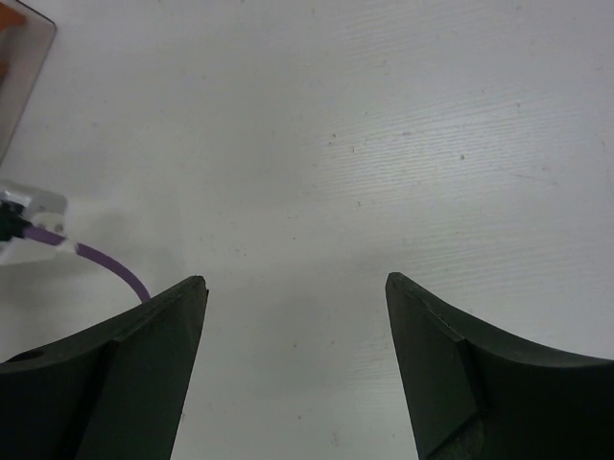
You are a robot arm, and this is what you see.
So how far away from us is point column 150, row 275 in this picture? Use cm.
33.8
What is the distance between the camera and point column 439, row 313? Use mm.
98
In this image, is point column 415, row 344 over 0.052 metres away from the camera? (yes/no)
yes
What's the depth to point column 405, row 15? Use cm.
29.2
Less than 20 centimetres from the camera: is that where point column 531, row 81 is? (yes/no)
no
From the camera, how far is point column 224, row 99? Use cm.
31.9
